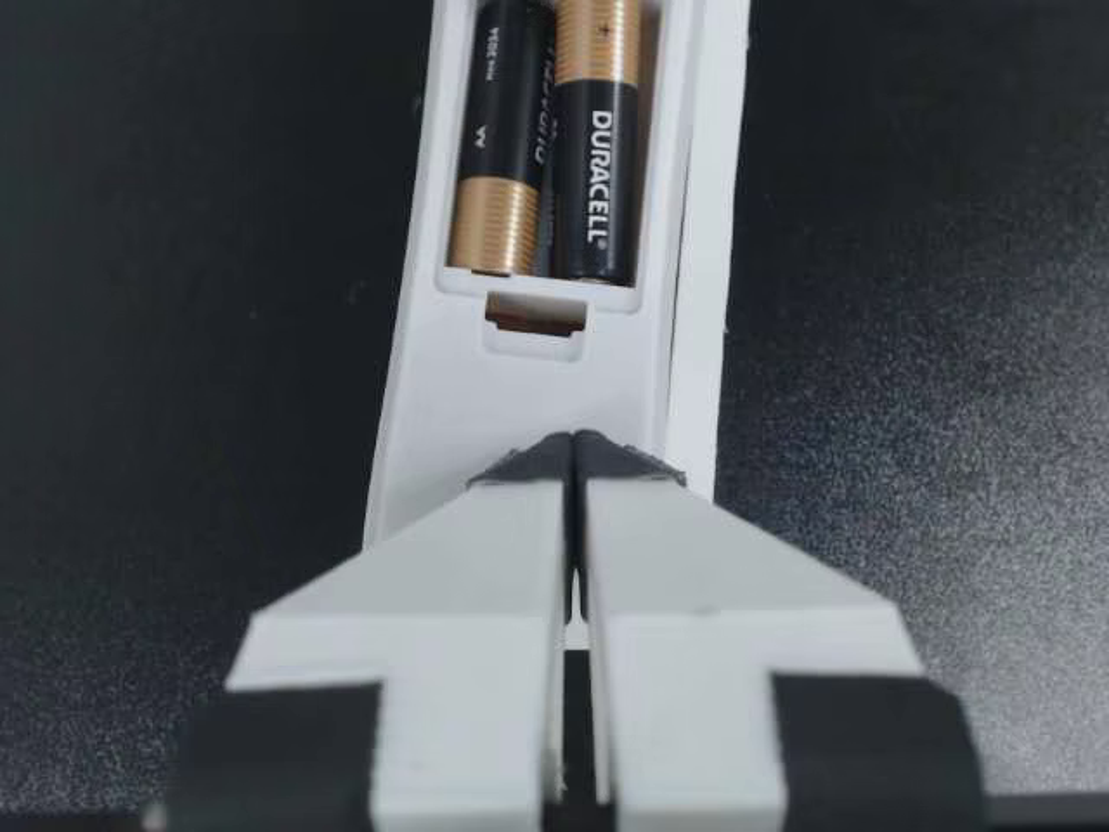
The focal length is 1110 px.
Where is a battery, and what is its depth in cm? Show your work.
Pixel: (510, 129)
Edge pixels: (464, 130), (552, 141)
Apparent size = sqrt((552 - 464)^2 + (141 - 130)^2) = 89 px
Physical size: about 1.5 cm
Distance from the camera = focal length * physical size / apparent size = 1110 * 1.5 / 89 = 18.7 cm
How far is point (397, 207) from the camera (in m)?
0.202
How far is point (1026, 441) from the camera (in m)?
0.203
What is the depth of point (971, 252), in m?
0.205
